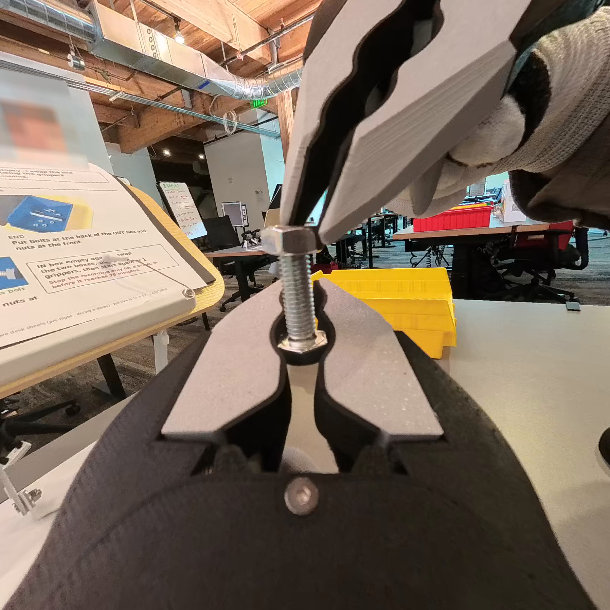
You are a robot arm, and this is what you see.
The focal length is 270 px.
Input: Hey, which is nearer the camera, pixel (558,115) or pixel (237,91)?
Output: pixel (558,115)
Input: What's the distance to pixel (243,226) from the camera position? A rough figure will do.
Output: I'd estimate 3.69 m.
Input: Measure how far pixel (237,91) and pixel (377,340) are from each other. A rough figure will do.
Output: Close to 4.83 m.
